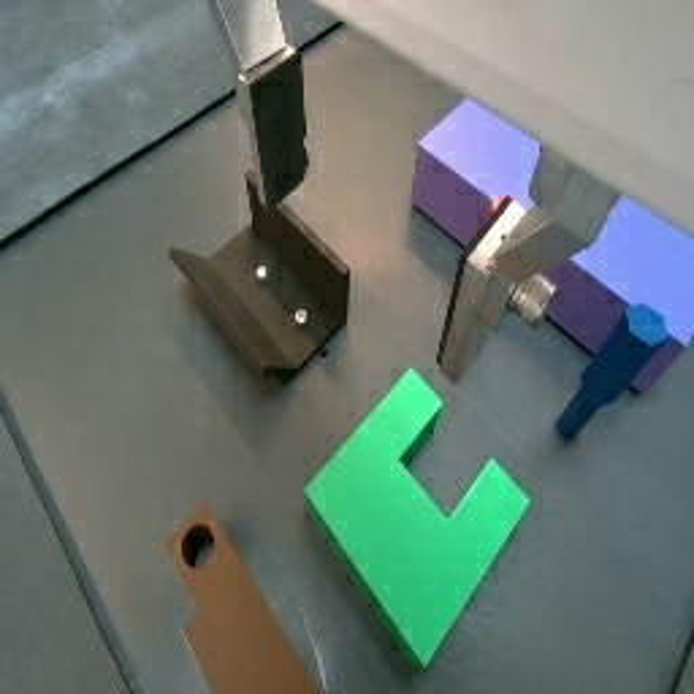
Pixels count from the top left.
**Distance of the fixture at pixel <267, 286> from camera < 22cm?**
No

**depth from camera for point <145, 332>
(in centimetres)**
35.0

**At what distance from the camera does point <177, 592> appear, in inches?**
10.4

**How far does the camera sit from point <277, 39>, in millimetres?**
144

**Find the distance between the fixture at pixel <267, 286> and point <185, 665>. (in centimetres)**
21.5

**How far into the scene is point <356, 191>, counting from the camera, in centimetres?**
42.3

